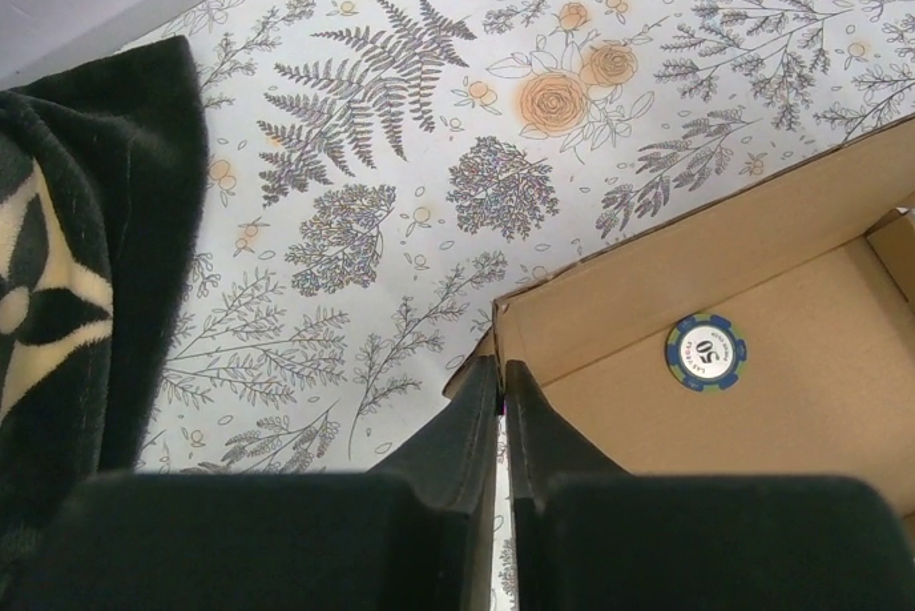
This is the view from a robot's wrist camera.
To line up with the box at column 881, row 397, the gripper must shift right.
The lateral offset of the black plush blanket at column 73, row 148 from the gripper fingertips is 0.238 metres to the left.
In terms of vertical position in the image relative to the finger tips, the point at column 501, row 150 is further up.
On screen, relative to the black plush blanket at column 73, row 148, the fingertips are lower.
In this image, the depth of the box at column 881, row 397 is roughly 0.281 metres.
